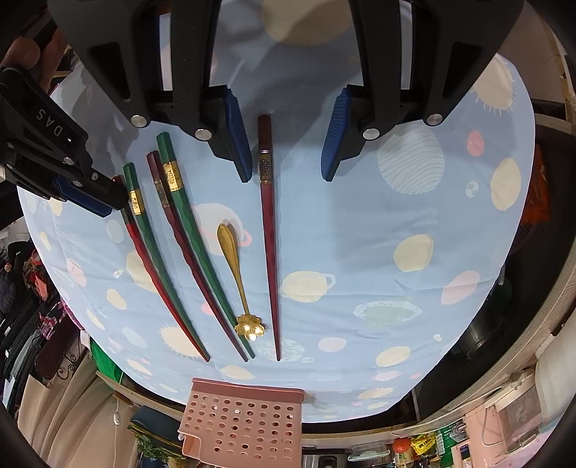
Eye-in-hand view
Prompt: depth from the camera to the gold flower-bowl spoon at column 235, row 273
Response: around 0.167 m

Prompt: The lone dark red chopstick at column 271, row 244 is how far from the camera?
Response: around 0.151 m

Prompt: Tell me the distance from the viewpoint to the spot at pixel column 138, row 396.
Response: around 0.454 m

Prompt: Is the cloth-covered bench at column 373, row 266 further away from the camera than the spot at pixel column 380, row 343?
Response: nope

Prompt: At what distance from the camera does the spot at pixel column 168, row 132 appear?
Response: around 0.117 m

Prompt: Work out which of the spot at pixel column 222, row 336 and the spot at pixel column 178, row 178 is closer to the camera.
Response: the spot at pixel column 178, row 178

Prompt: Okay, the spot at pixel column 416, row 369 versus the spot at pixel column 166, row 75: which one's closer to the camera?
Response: the spot at pixel column 166, row 75

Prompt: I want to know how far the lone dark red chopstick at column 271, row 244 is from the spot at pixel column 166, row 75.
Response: around 0.137 m

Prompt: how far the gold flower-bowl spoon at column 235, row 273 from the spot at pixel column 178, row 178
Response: around 0.083 m

